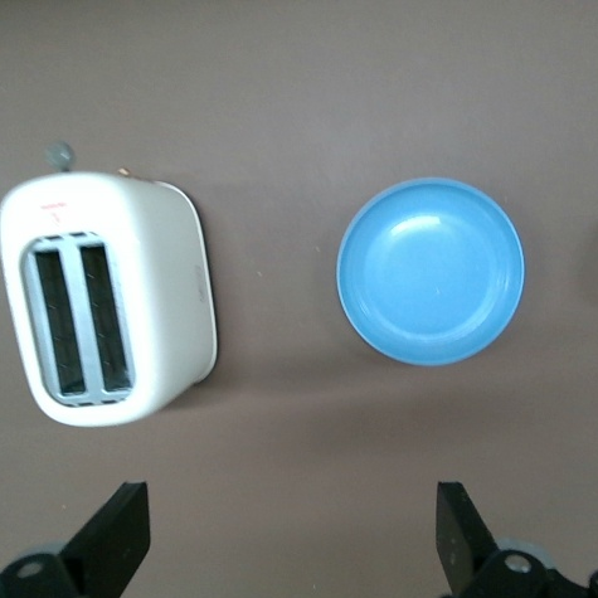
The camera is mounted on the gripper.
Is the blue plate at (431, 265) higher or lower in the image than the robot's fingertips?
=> higher
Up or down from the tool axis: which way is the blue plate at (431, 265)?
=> up
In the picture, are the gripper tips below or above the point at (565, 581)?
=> above
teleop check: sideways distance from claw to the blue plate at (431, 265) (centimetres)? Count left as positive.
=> -12.6
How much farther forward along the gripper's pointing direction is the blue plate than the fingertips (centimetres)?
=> 38.3
